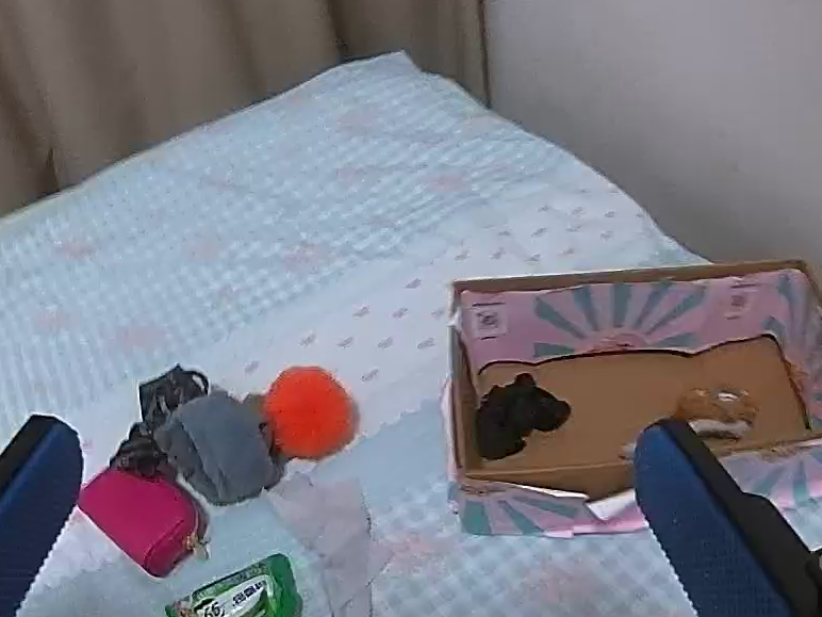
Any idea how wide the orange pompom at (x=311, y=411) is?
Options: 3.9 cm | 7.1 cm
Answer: 7.1 cm
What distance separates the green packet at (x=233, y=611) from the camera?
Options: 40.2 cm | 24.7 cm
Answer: 40.2 cm
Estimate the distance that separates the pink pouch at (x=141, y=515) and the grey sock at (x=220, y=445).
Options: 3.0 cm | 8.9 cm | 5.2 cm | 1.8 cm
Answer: 8.9 cm
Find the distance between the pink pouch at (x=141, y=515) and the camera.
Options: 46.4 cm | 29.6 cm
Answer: 46.4 cm
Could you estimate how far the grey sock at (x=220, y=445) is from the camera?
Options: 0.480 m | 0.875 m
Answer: 0.480 m
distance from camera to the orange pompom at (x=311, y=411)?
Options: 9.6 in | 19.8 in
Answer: 19.8 in
